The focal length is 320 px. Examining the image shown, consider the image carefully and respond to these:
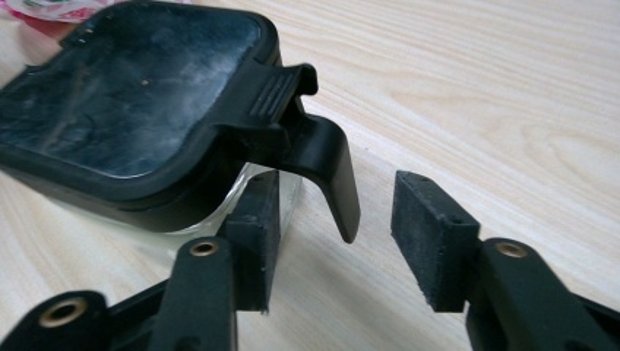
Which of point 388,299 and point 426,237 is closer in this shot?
point 426,237

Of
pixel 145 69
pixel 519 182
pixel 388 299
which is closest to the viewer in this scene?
pixel 145 69

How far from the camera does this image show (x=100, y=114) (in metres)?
0.090

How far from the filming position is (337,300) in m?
0.134

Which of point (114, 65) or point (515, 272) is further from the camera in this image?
point (114, 65)

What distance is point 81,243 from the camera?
16.1 centimetres

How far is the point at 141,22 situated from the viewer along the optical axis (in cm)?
10.8

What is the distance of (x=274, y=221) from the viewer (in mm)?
83

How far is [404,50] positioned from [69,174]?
20.7 cm

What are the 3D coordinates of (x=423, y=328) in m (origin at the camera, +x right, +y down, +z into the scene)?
(0.045, 0.061, 0.126)

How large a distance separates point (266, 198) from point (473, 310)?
5.4 centimetres

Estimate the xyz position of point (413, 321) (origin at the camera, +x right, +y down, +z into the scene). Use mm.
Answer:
(42, 59, 127)

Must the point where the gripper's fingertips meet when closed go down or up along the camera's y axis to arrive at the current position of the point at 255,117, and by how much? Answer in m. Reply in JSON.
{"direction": "up", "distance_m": 0.022}

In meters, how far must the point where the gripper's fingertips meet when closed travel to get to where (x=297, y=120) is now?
0.030

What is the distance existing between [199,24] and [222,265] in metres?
0.083

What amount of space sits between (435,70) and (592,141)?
93 millimetres

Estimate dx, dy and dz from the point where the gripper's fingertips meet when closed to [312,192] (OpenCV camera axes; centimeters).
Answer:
(-0.7, 0.2, 5.2)

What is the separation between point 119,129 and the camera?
0.285 feet

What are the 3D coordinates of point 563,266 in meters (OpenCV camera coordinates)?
(0.107, 0.039, 0.133)

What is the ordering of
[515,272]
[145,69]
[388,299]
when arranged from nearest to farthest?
[515,272]
[145,69]
[388,299]

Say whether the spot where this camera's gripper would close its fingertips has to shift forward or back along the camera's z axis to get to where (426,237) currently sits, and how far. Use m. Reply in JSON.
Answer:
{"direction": "back", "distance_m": 0.035}

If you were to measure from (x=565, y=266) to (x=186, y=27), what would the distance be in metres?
0.175

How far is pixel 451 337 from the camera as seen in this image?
123mm

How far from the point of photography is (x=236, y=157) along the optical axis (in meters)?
0.094

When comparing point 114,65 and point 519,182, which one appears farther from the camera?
point 519,182

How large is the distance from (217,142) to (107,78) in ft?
0.147

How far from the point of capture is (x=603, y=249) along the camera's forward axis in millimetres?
135
